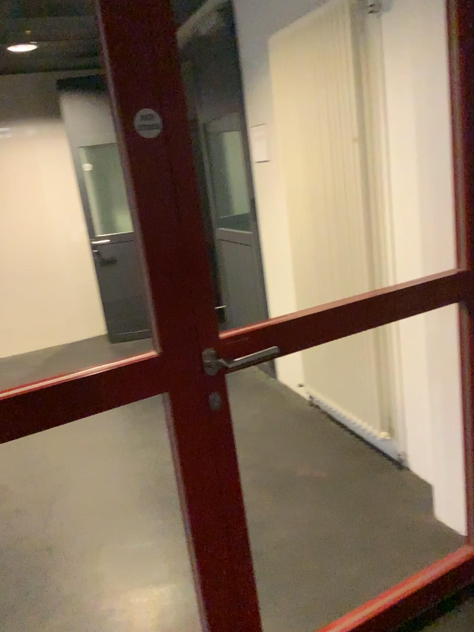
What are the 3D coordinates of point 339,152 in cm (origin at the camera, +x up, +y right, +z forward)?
(73, 46, 253)

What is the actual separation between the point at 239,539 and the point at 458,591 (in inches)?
35.7

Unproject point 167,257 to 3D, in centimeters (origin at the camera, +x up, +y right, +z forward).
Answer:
(13, -15, 126)

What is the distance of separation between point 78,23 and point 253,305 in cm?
219

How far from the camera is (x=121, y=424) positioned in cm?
374

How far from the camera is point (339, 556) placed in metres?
2.20

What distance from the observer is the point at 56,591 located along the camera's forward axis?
224 cm

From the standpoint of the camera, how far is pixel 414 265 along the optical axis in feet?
7.03

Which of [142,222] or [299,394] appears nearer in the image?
[142,222]

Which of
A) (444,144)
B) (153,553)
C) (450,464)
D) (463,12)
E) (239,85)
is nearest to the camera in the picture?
(463,12)

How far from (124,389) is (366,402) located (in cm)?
187

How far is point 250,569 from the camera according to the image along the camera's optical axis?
1916 mm

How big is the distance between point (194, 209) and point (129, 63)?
1.06 feet

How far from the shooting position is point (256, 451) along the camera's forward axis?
310 centimetres

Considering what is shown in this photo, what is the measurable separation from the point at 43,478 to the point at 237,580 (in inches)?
77.5

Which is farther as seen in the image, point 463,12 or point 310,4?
point 310,4

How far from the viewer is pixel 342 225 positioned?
2645 mm

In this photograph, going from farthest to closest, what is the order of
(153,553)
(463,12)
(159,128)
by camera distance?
(153,553) → (463,12) → (159,128)

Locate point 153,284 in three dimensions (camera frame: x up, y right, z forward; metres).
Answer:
(0.07, -0.18, 1.27)

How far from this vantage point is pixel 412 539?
2.24m

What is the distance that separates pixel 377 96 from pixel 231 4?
1657mm

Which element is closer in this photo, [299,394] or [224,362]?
[224,362]

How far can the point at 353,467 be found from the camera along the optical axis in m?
2.80
